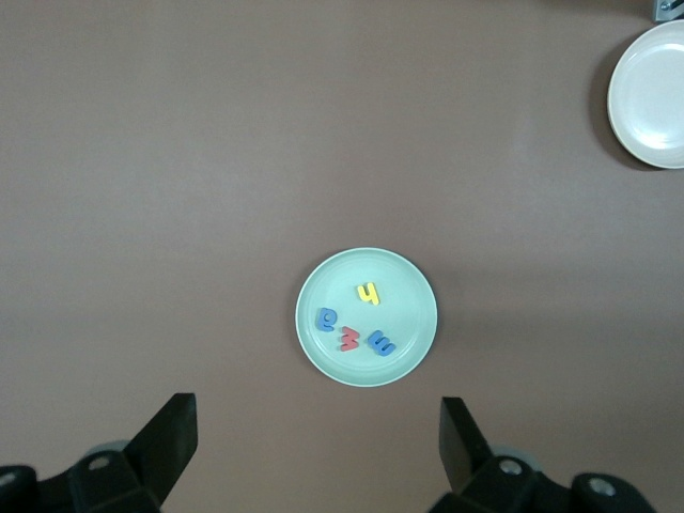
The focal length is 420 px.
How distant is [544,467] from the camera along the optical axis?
0.636m

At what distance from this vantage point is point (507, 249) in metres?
0.607

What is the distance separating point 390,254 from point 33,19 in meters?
0.588

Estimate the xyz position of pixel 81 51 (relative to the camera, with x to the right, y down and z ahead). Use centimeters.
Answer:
(-36.7, -29.1, 57.1)

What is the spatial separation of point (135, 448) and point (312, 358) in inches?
18.72

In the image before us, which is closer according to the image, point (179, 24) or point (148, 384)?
point (179, 24)

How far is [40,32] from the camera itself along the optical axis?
56.8 centimetres

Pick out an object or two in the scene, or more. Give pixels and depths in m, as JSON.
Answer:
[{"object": "beige plate", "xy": [651, 96], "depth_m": 0.587}, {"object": "green plate", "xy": [398, 286], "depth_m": 0.602}]

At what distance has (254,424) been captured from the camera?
61.9 centimetres

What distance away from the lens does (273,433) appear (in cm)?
62.1

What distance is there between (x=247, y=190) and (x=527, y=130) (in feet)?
1.352

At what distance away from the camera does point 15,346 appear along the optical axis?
1.969 ft

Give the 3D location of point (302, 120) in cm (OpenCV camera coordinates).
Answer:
(-6.0, -19.9, 58.6)

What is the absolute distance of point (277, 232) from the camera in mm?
597

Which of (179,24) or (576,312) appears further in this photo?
(576,312)

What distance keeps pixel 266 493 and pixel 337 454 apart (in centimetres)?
12.4

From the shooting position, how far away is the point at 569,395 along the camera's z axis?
0.628 metres
